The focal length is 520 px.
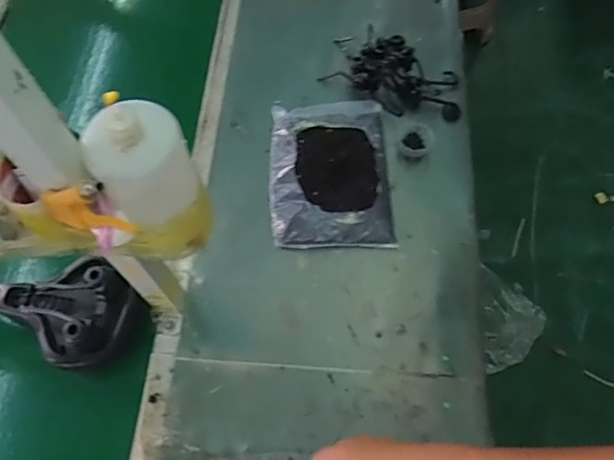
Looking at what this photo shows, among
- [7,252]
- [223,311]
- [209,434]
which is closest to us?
[7,252]

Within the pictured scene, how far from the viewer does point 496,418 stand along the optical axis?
1453mm

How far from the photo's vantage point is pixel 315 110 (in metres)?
1.037

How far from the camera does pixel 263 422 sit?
0.798 m

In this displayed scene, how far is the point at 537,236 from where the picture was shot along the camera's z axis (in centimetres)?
167.5

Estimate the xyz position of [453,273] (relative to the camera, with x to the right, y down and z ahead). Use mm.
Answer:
(247, 73, 880)

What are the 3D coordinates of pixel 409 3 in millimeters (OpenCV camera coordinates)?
(231, -511, 1179)

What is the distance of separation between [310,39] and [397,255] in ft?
1.783

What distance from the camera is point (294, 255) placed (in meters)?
0.913

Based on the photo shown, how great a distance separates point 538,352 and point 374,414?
922mm

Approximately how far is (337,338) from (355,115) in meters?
0.448

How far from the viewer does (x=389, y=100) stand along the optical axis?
105.6cm

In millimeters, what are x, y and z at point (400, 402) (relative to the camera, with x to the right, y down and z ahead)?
(144, 265, 805)

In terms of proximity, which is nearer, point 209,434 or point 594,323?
point 209,434

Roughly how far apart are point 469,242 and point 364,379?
30.1 cm

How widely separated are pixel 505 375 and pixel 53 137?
1403mm

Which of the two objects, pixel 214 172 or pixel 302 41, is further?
pixel 302 41

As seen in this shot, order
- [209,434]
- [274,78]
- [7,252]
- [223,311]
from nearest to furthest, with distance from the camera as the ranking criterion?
[7,252]
[209,434]
[223,311]
[274,78]

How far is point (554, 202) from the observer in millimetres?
1682

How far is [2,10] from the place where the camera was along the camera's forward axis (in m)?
1.220

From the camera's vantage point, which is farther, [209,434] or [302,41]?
[302,41]

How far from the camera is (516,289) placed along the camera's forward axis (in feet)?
5.340

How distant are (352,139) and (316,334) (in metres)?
0.381
